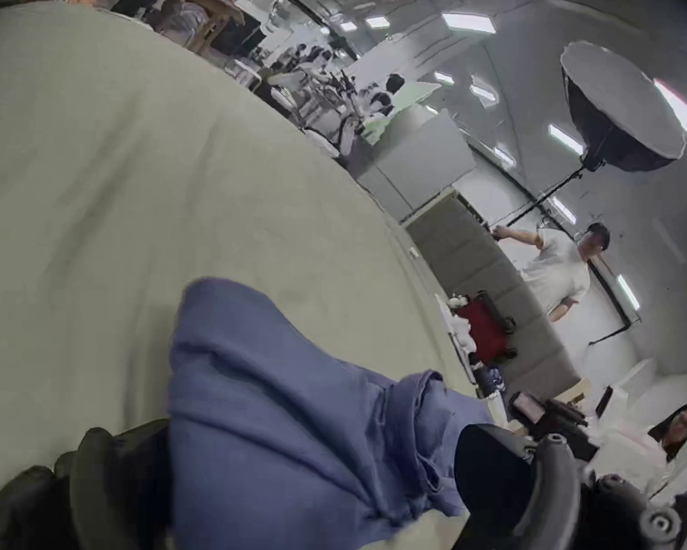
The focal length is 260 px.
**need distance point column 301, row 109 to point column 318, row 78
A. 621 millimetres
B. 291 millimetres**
A

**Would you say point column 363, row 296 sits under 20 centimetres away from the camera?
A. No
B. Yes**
A

